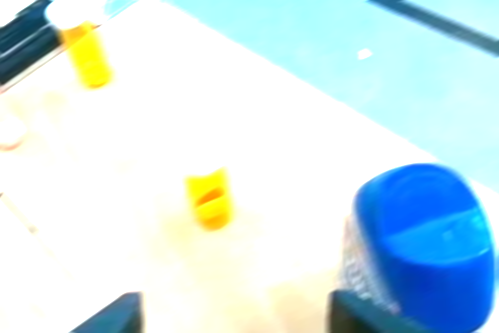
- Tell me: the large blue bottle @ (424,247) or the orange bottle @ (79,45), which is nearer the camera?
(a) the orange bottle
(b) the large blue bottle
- (b)
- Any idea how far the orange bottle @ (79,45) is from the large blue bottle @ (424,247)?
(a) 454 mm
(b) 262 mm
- (b)
